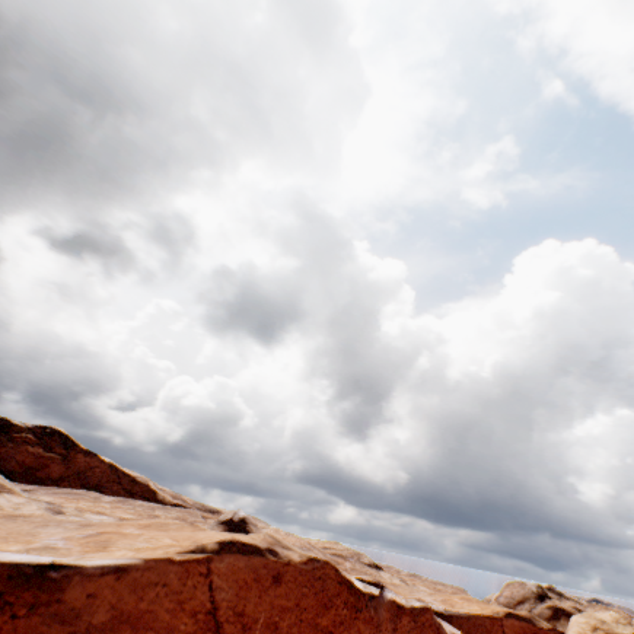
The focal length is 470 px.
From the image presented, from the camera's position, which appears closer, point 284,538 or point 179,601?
point 179,601

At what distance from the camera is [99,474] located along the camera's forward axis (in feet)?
173

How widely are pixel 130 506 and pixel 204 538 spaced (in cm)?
2727

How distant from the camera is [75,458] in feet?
172

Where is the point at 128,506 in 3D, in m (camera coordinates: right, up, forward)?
(-15.75, -16.28, 37.91)

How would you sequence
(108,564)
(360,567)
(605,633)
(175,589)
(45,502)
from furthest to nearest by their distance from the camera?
(360,567)
(605,633)
(45,502)
(175,589)
(108,564)

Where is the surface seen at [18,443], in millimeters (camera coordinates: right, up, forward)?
(-33253, -14707, 51533)

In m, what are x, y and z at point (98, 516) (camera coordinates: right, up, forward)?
(-10.69, -10.00, 22.09)

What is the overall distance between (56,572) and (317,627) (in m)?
8.66

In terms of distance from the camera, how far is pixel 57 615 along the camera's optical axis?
9.58 meters

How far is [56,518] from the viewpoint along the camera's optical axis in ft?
59.2

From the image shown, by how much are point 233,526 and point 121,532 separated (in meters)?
16.9

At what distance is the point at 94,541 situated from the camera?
43.9 ft

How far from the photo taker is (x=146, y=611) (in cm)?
1075

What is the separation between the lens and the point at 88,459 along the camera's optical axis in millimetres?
52604

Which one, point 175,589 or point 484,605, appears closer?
point 175,589

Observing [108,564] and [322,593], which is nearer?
[108,564]

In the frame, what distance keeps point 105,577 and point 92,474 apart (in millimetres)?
48311

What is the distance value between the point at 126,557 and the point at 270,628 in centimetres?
497

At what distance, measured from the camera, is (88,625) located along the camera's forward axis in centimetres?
986

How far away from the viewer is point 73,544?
42.2 ft

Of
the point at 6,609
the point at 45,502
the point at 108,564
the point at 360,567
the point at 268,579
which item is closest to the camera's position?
the point at 6,609

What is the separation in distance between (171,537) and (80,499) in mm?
27524
